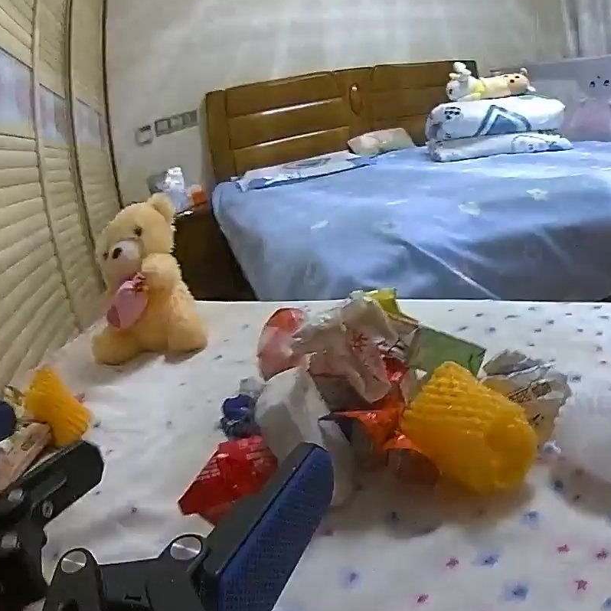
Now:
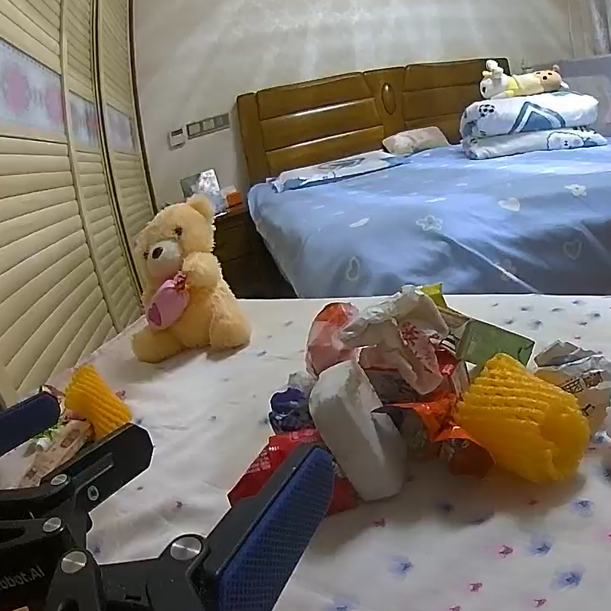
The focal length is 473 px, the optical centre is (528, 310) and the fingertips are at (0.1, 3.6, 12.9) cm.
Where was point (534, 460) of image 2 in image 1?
[481, 471]
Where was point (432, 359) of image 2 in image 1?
[381, 367]
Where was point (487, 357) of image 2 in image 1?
[436, 365]
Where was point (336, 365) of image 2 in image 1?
[285, 371]
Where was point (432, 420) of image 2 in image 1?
[378, 429]
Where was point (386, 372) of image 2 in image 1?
[335, 379]
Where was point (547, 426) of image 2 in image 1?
[494, 436]
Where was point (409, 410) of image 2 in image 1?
[355, 419]
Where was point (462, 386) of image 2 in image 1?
[410, 394]
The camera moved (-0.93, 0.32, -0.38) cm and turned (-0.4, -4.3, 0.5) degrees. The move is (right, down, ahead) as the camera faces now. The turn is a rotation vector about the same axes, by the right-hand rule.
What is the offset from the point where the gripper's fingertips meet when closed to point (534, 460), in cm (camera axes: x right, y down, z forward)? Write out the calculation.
Same point in image 1: (481, 471)
Lens distortion: too large to triangulate
Depth by eye ~ 24.6 cm
Right of the camera ~ 0.3 cm
Down from the camera ~ 8.1 cm
From the fingertips = (right, down, depth) - fingertips = (0.3, 8.1, 24.6) - (0.1, 3.6, 12.9) = (0.2, 4.5, 11.7) cm
Between the fingers? no
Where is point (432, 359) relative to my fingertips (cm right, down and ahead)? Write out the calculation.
Same point in image 1: (381, 367)
Lens distortion: too large to triangulate
Depth by eye ~ 29.8 cm
Right of the camera = (x - centre x) * depth / focal length = (432 - 528) * 29.8 / 473 = -6.0 cm
Down from the camera = (y - centre y) * depth / focal length = (359 - 310) * 29.8 / 473 = 3.1 cm
From the fingertips = (right, down, depth) - fingertips = (-6.0, 3.1, 29.8) - (0.1, 3.6, 12.9) = (-6.1, -0.5, 16.9) cm
Between the fingers? no
